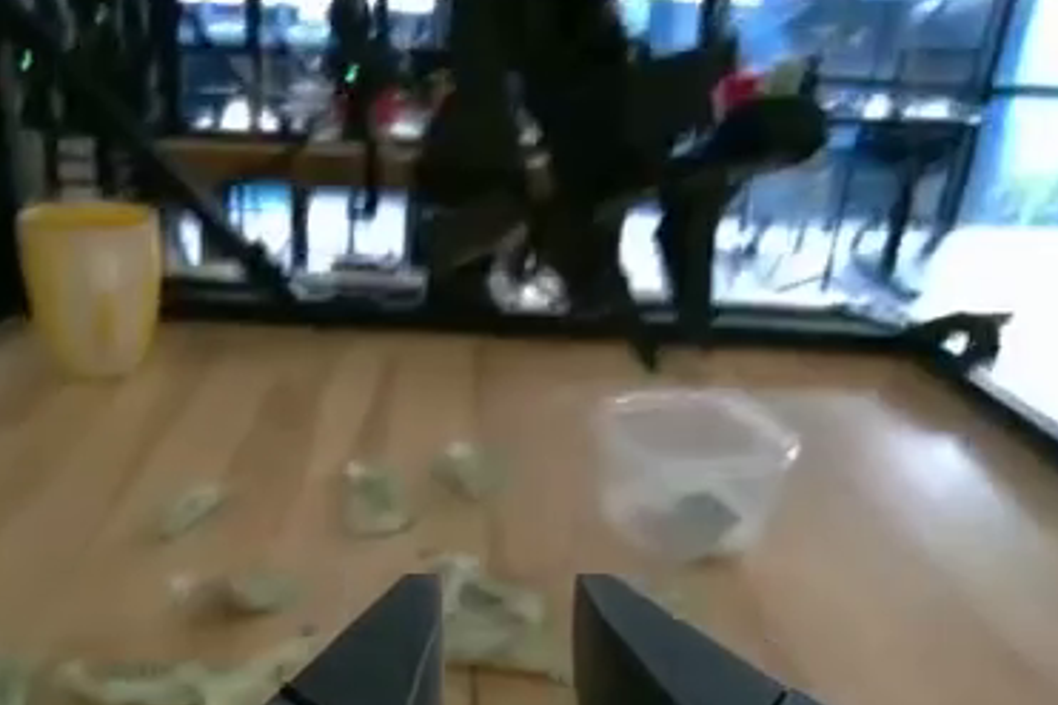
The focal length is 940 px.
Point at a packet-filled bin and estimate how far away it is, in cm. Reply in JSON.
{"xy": [92, 258], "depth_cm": 57.4}
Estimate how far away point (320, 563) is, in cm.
42.6
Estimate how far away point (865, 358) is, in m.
0.738
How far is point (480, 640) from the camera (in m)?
0.361
